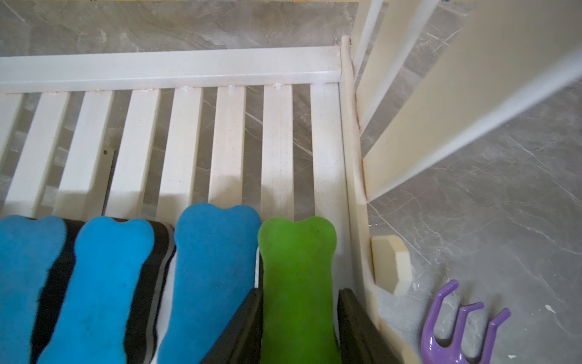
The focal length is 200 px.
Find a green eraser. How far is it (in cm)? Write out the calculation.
Pixel: (297, 258)
Opposite edges: (262, 291), (332, 290)
Span in pixels = sqrt((332 - 262)^2 + (291 - 290)^2) = 70 px
Real span ≈ 3.0 cm
Depth = focal length * real span / span in pixels = 200 * 3.0 / 70 = 8.6 cm
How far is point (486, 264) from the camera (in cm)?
23.8
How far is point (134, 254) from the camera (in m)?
0.097
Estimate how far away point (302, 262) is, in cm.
9.2
